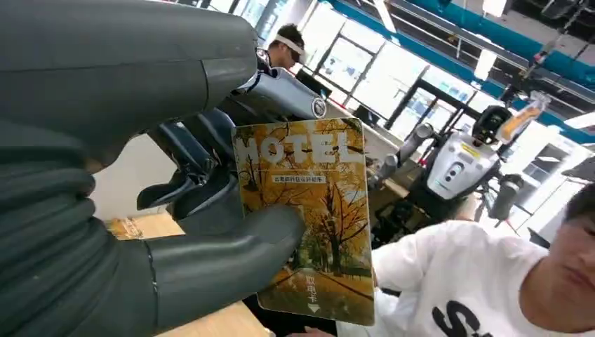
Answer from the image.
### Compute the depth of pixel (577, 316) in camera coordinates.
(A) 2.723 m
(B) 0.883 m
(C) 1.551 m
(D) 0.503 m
D

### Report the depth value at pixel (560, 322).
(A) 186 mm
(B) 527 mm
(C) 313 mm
B

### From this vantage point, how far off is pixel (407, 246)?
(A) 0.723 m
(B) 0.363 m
A

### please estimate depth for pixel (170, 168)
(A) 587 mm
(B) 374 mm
A

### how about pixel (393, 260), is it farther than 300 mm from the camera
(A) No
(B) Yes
B

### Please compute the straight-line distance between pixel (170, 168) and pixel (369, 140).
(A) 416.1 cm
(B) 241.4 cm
B

